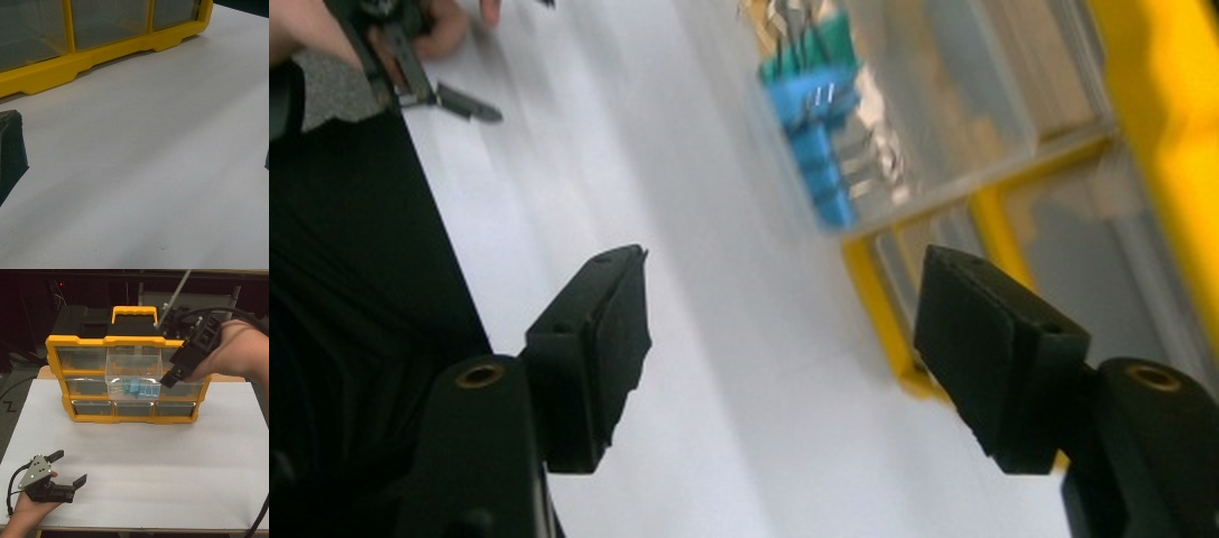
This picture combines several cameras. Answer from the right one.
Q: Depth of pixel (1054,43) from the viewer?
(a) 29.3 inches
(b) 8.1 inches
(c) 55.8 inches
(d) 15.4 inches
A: b
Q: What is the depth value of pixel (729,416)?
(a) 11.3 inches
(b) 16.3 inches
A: b
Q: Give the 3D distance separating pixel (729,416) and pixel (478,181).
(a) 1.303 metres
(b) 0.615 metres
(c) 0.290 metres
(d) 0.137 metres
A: c
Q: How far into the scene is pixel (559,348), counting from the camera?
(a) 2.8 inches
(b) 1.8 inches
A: a
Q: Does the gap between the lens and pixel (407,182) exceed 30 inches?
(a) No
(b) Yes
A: a
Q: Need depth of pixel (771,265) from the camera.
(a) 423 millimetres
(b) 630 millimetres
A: a
